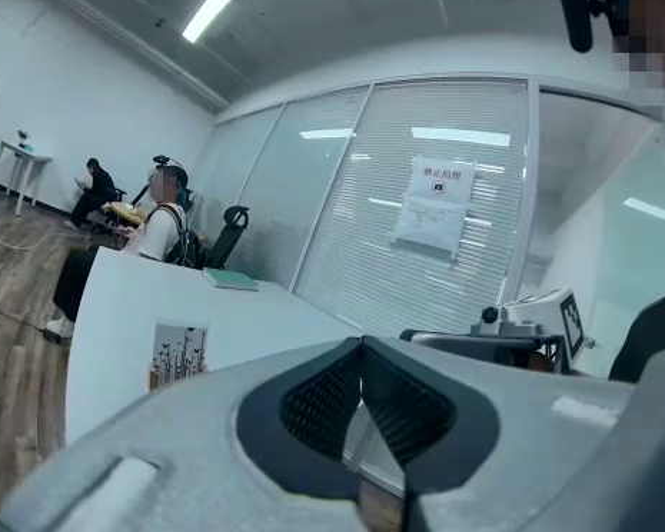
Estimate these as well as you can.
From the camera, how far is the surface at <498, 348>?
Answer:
0.4 feet
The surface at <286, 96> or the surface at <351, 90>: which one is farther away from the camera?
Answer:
the surface at <286, 96>
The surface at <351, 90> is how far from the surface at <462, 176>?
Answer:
4.3 feet
